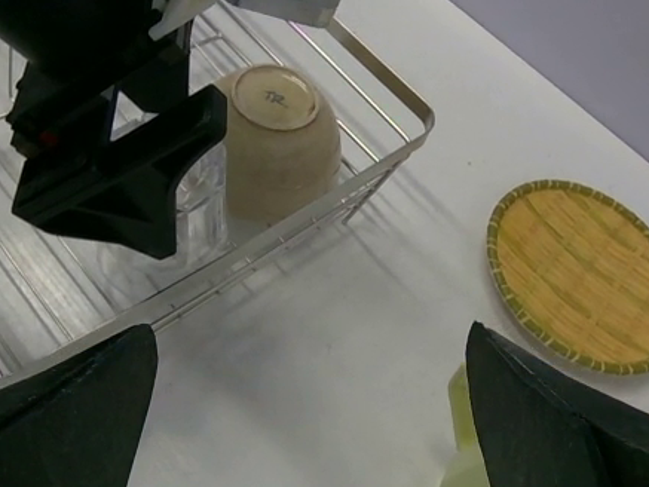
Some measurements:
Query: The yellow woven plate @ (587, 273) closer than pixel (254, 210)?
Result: No.
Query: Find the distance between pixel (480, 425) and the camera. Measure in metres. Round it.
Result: About 0.13 m.
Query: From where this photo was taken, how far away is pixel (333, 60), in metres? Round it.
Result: Its depth is about 0.56 m.
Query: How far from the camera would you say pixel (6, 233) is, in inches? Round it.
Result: About 15 in from the camera.
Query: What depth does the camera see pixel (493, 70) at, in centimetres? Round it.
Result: That's 61 cm.
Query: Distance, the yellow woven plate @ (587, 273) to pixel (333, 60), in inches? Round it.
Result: That's roughly 12 in.
